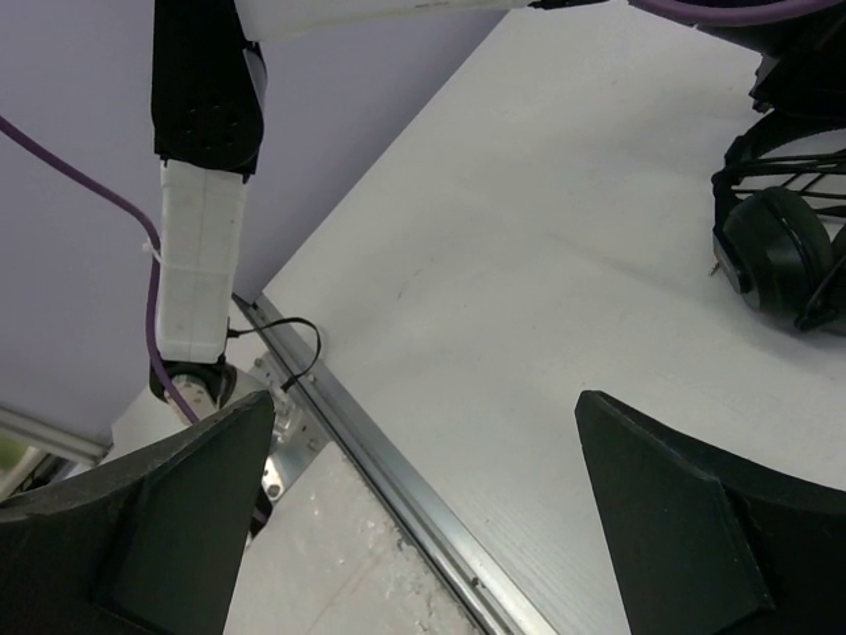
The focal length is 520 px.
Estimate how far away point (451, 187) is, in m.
0.640
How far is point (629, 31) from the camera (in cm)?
61.0
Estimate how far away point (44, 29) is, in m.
0.563
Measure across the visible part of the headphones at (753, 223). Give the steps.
Real size ≈ 6.6 cm
Edges: (715, 223), (821, 223)
Apparent size = 821 − 715 = 106 px
